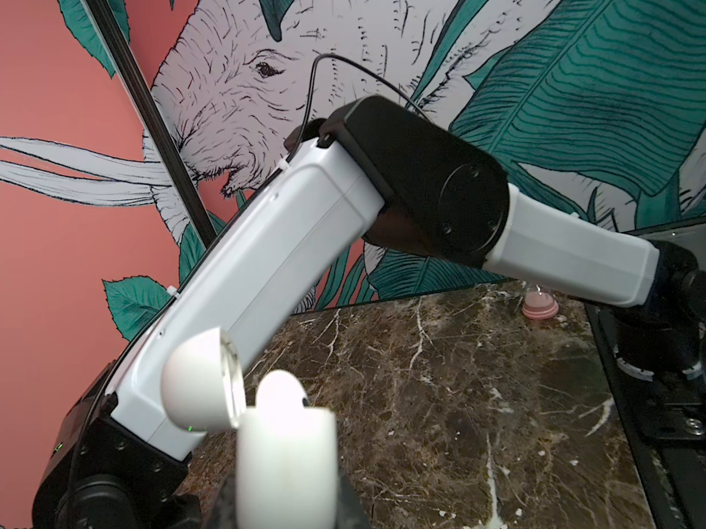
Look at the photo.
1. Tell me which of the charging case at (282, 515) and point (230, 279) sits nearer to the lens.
Pretty sure it's the charging case at (282, 515).
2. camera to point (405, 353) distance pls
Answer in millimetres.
I'd estimate 630 mm.
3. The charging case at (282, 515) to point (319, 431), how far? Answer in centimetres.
About 1.5 cm apart.
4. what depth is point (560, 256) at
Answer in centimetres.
Its depth is about 32.0 cm.
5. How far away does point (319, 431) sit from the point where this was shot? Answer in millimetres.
It's roughly 73 mm from the lens.
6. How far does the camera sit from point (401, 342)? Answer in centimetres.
Looks like 65.8 cm.
